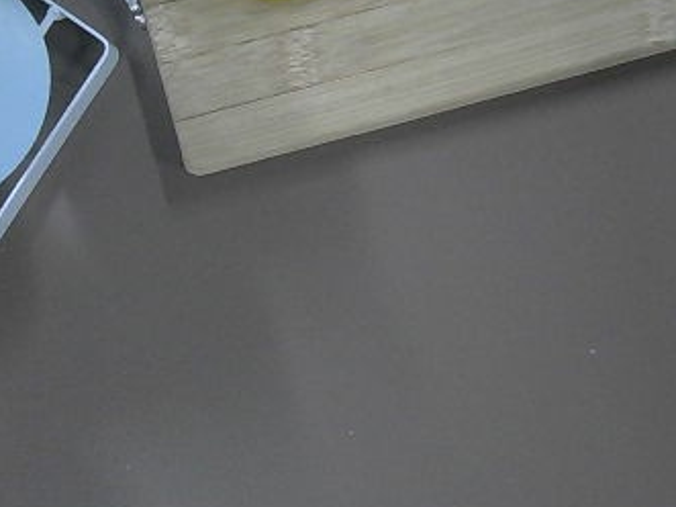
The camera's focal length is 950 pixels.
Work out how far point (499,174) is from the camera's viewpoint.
37 cm

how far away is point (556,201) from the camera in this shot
37 cm

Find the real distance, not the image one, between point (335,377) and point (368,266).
5 cm

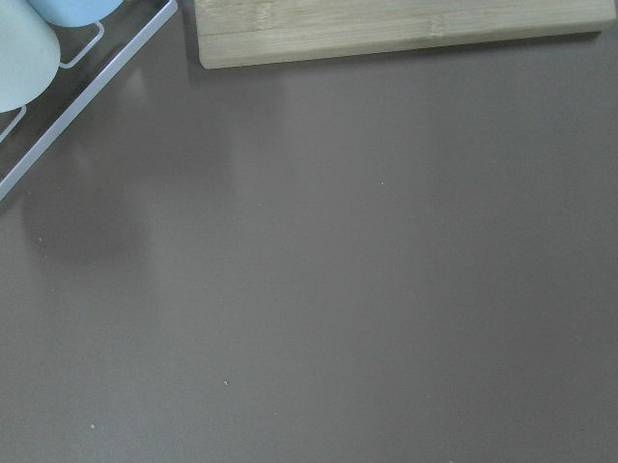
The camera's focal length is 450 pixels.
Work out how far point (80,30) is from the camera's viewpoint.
36 cm

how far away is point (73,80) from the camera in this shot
36 cm

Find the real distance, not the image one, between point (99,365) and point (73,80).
23 cm

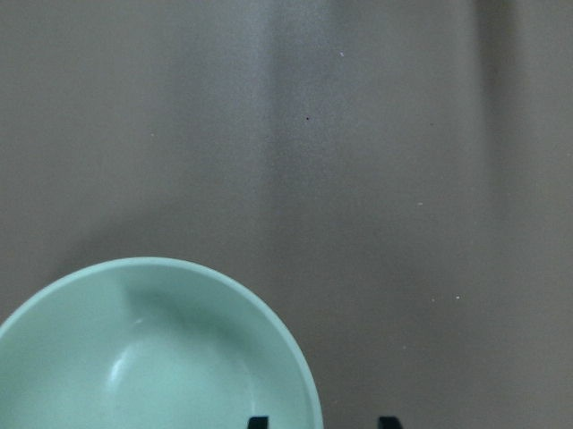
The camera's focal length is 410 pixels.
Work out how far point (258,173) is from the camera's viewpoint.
23 cm

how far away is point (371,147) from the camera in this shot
23 cm

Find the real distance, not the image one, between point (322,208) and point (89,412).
15 cm

